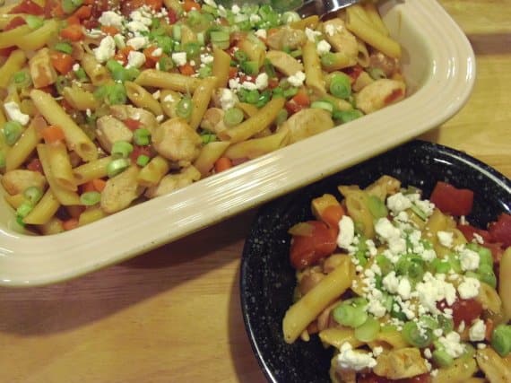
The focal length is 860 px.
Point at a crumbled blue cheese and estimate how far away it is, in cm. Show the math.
Position in the image: (354, 359)
Edge pixels: (338, 354), (376, 364)
Apparent size = √((376 − 338)² + (364 − 354)²) = 39 px
Physical size ≈ 1.8 cm
Depth = focal length × physical size ÷ apparent size = 860 × 1.8 ÷ 39 = 39.7 cm
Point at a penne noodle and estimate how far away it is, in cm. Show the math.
Position in the image: (64, 125)
Edge pixels: (33, 90), (94, 159)
Apparent size = √((94 − 33)² + (159 − 90)²) = 92 px
Physical size ≈ 4.9 cm
Depth = focal length × physical size ÷ apparent size = 860 × 4.9 ÷ 92 = 45.8 cm
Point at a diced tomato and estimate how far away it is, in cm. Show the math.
Position in the image: (313, 245)
Edge pixels: (291, 264), (333, 229)
Apparent size = √((333 − 291)² + (264 − 229)²) = 55 px
Physical size ≈ 2.8 cm
Depth = focal length × physical size ÷ apparent size = 860 × 2.8 ÷ 55 = 43.8 cm
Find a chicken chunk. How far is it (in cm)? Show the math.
Position in the image: (401, 363)
Edge pixels: (373, 369), (425, 361)
Apparent size = √((425 − 373)² + (369 − 361)²) = 53 px
Physical size ≈ 2.5 cm
Depth = focal length × physical size ÷ apparent size = 860 × 2.5 ÷ 53 = 40.6 cm
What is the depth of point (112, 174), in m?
0.45
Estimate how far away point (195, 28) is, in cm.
49.5
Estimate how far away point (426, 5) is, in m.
0.49
